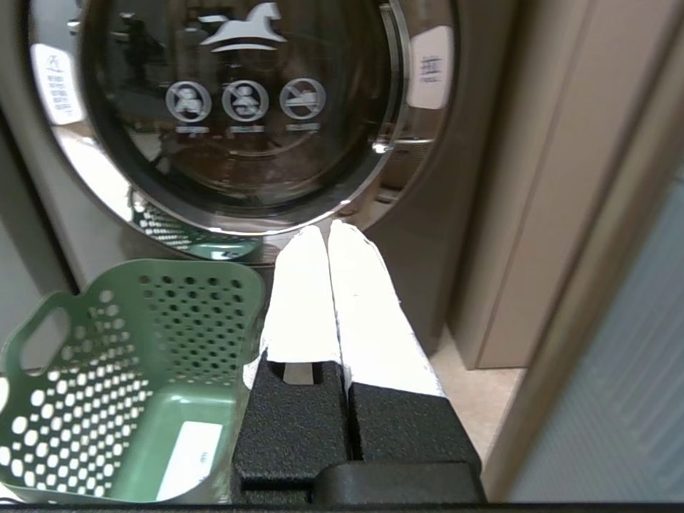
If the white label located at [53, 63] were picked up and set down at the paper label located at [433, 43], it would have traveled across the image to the right.
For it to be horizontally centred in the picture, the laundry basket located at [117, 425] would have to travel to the right.
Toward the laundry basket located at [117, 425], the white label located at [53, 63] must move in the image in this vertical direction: down.
